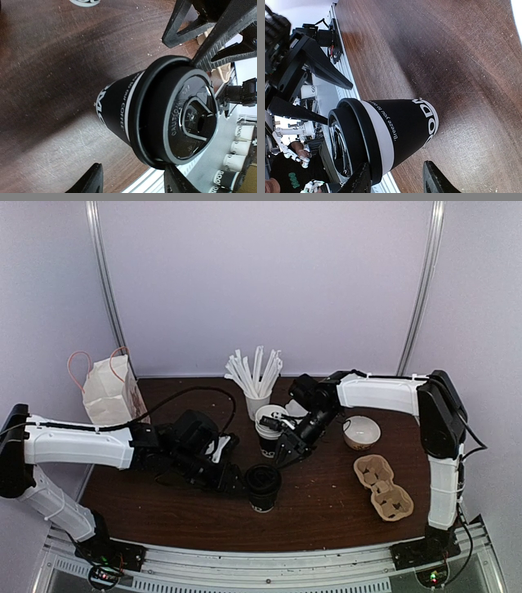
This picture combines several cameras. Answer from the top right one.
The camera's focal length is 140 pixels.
Input: Which object has the greater depth, the point at (365, 44) or the takeout coffee at (397, 124)?
Output: The point at (365, 44)
Input: Give me the range from the camera to the point at (389, 63).
Output: 23.4 cm
Input: For this image, is the point at (373, 143) less than 23 cm away from the camera? True or false?
Output: True
Input: How much distance separates the camera from the point at (303, 102)?
Output: 264.9 cm
Input: Say the depth of the point at (462, 186).
Output: 14.8 cm
Input: Checking: how far is the point at (314, 62) from my camera right now?
Output: 13.5 cm
Input: From where this photo was taken, how far away is the point at (415, 37)?
Output: 18.7 cm
Input: Estimate how far the takeout coffee at (397, 124) lies from the point at (415, 37) in the physical scene.
Output: 13.5 cm
